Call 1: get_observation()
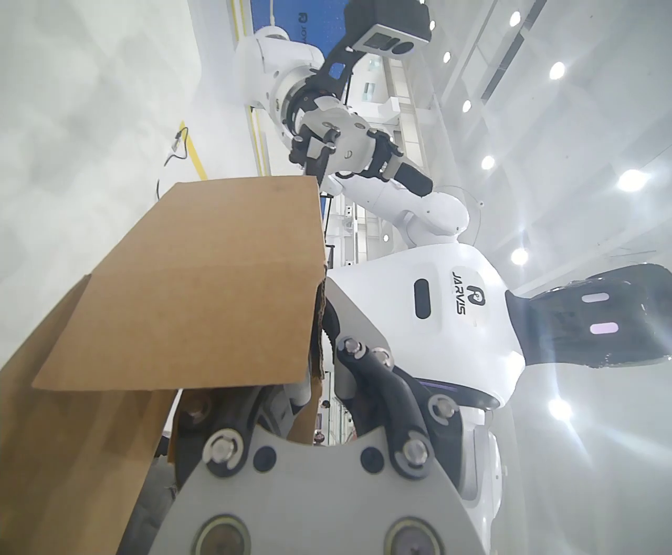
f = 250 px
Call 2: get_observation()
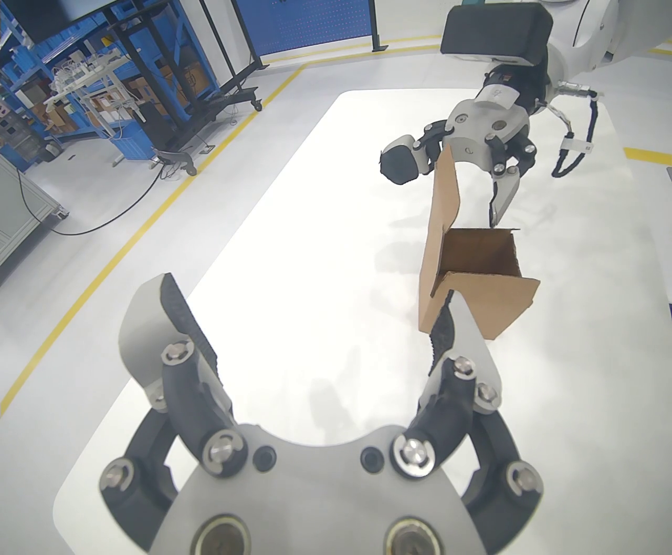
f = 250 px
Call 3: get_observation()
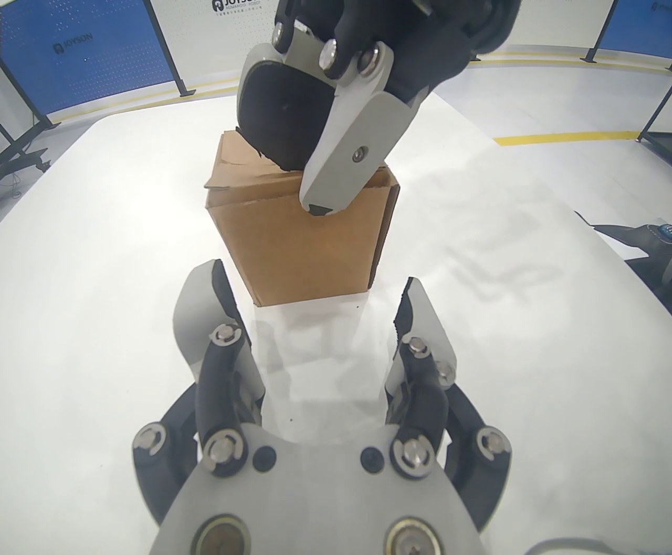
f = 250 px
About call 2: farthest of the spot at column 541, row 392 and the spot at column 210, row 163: The spot at column 210, row 163
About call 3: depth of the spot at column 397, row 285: 0.18 meters
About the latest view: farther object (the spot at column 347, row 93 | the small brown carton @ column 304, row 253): The small brown carton @ column 304, row 253
